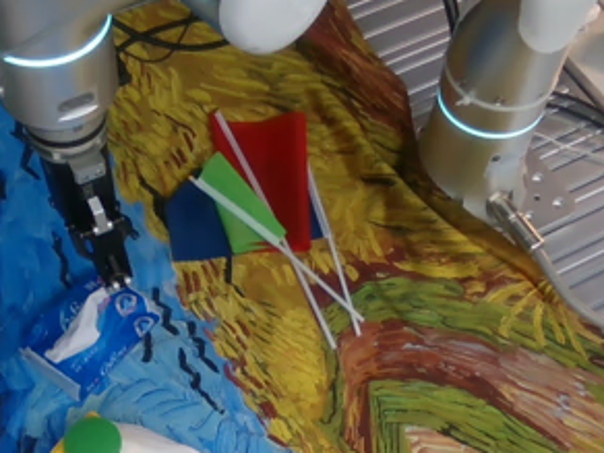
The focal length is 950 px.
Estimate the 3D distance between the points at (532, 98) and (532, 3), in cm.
15.0
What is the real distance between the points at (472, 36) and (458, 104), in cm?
8.9
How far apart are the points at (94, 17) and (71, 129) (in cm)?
9.9
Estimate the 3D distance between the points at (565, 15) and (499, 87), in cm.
10.9
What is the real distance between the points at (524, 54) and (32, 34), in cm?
54.2
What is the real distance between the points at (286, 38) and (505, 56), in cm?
41.0
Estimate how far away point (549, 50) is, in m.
0.97
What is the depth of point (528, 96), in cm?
102.9
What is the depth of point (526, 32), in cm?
94.5
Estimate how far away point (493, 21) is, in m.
0.96
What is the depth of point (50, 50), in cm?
67.3
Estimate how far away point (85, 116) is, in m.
0.74
